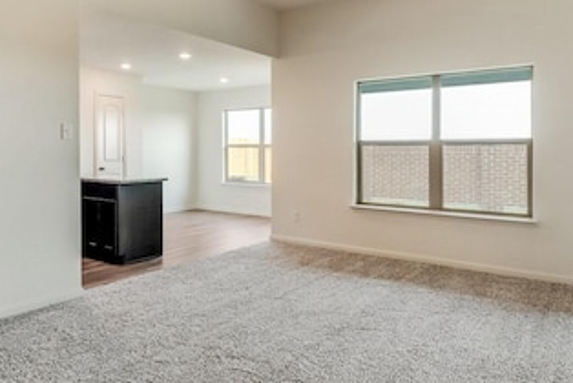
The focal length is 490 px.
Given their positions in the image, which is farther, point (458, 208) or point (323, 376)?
point (458, 208)

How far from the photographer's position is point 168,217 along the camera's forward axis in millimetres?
8662

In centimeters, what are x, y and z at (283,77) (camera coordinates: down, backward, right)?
(-142, -603, -5)

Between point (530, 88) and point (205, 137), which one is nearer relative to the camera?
point (530, 88)

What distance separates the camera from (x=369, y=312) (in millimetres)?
3677

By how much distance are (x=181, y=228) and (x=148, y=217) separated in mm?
2184

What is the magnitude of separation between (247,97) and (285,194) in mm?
3600

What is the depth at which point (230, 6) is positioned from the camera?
5199mm

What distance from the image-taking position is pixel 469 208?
5107 millimetres

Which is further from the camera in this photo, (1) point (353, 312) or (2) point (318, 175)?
(2) point (318, 175)

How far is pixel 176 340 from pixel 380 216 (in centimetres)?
307

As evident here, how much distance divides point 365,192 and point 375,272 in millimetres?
1164

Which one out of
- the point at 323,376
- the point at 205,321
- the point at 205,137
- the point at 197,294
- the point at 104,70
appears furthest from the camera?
the point at 205,137

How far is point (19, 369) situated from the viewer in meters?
2.56

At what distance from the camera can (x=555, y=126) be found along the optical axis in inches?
180

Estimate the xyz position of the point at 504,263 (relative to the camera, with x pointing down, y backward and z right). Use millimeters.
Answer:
(647, -4904, 1996)

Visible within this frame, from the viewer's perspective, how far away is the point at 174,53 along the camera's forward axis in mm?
6050

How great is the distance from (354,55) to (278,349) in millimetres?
3596

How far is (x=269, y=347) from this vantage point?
299cm

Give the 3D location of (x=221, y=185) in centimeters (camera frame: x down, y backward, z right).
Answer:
(-15, -965, -131)

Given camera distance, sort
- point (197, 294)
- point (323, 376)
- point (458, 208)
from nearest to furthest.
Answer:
point (323, 376) → point (197, 294) → point (458, 208)

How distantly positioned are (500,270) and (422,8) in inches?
105

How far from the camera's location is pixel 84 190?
540cm
